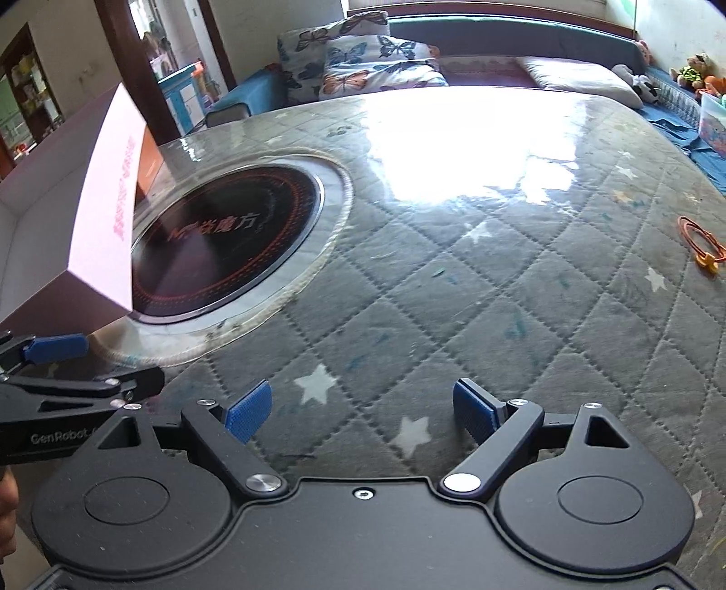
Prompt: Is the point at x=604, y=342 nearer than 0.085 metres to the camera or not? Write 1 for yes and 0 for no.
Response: 0

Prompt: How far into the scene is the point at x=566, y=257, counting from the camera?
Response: Roughly 20.5 centimetres from the viewpoint.

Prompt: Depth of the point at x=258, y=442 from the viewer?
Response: About 16.4 centimetres.

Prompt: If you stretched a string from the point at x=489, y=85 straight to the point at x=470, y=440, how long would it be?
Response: They're about 182.0 centimetres apart.

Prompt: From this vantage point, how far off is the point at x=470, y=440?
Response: Estimated at 14.6 centimetres.

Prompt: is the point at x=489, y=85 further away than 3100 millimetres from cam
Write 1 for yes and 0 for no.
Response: 0

